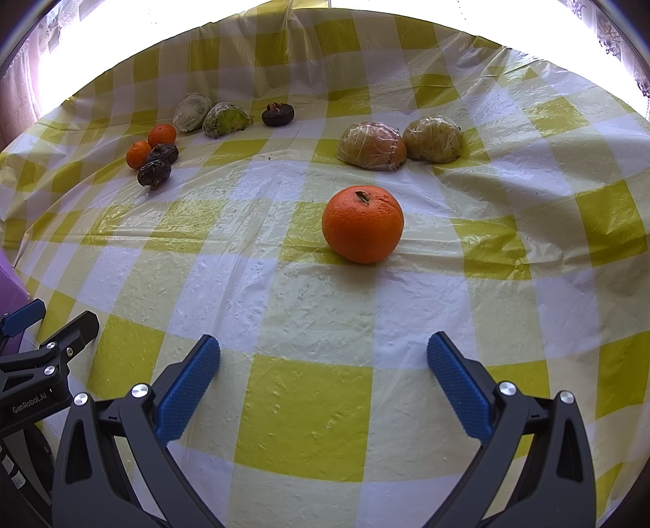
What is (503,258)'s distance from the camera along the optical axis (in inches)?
5.52

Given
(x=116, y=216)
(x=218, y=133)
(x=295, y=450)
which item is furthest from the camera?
(x=218, y=133)

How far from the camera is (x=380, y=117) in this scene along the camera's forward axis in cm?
25.2

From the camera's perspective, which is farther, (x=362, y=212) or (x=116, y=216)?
(x=116, y=216)

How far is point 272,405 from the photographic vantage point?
98 millimetres

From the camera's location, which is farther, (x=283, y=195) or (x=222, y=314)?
(x=283, y=195)

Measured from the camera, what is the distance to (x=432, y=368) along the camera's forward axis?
0.335 ft

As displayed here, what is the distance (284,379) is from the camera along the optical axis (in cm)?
10.6

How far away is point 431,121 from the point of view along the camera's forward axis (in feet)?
0.623

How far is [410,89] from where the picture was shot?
23.9 cm

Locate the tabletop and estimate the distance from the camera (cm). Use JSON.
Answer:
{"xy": [308, 406], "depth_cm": 9.9}

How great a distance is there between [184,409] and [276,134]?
0.274 metres

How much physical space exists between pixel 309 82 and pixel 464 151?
9.01 inches

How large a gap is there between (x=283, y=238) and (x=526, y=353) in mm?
167

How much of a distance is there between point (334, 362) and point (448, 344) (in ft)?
0.170

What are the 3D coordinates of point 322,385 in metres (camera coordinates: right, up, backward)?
(-0.001, -0.053, -0.104)

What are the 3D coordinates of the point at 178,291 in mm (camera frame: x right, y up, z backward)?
(-88, -14, -133)

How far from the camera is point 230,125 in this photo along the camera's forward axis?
0.852ft
